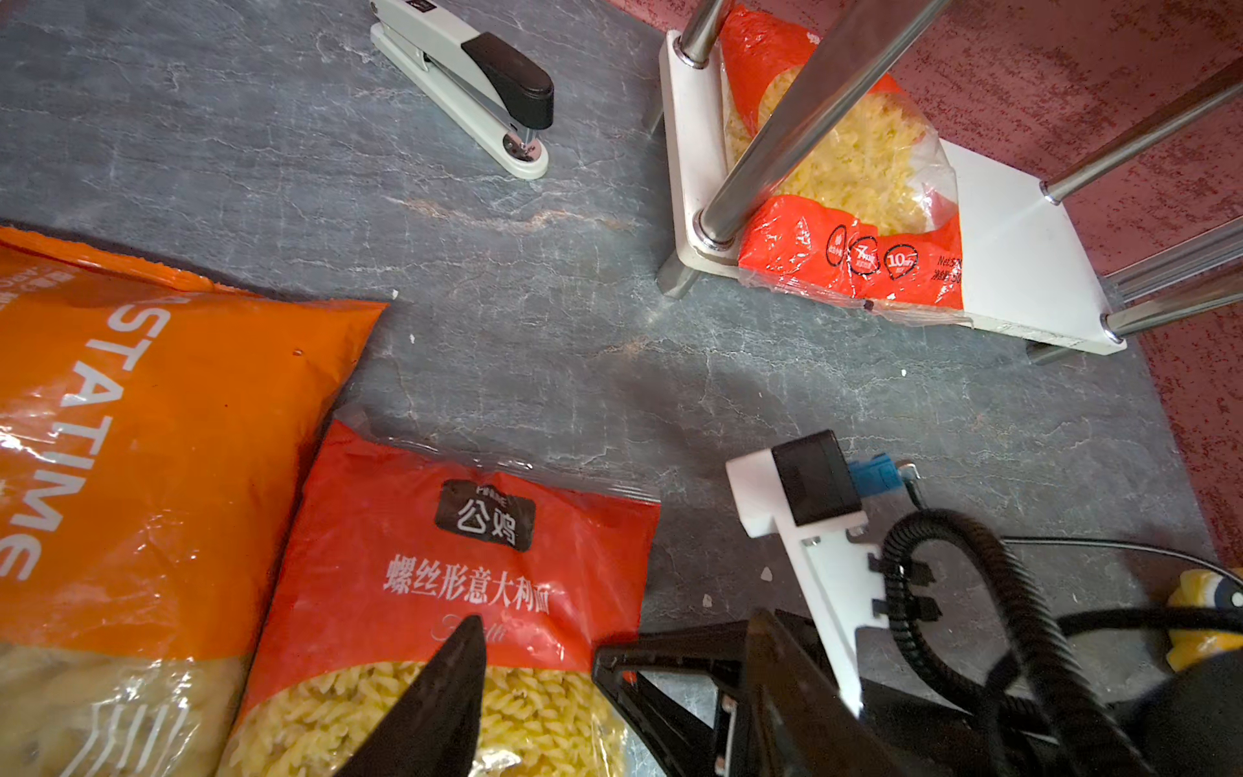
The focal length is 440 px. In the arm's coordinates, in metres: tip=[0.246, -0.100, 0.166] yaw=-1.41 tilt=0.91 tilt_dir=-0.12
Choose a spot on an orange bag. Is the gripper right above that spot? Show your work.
Orange bag: pixel (170, 381)
Where the gripper would land: (523, 610)
Error right in the image ~ -0.144 m
Error up in the image ~ 0.077 m
Image right, in the arm's axes = (cos(yaw), sin(yaw)) = (cos(-1.41), sin(-1.41)) = (0.160, -0.987)
Image up, in the arm's axes = (-sin(yaw), cos(yaw)) = (0.987, 0.160)
Move = error right * image right + error up * image up = -0.144 * (0.160, -0.987) + 0.077 * (0.987, 0.160) = (0.053, 0.154) m
Goal = tip + move = (0.246, -0.100) + (0.053, 0.154) = (0.299, 0.054) m
Length of the move = sqrt(0.053**2 + 0.154**2) = 0.163 m
Lined up (within 0.02 m)? 0.163 >= 0.02, so no
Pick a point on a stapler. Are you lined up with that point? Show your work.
Stapler: pixel (481, 79)
Where the gripper would land: (523, 610)
Error right in the image ~ -0.053 m
Error up in the image ~ 0.300 m
Image right, in the arm's axes = (cos(yaw), sin(yaw)) = (cos(-1.41), sin(-1.41)) = (0.160, -0.987)
Image up, in the arm's axes = (-sin(yaw), cos(yaw)) = (0.987, 0.160)
Move = error right * image right + error up * image up = -0.053 * (0.160, -0.987) + 0.300 * (0.987, 0.160) = (0.288, 0.100) m
Goal = tip + move = (0.246, -0.100) + (0.288, 0.100) = (0.534, 0.000) m
Length of the move = sqrt(0.288**2 + 0.100**2) = 0.305 m
Lined up (within 0.02 m)? 0.305 >= 0.02, so no
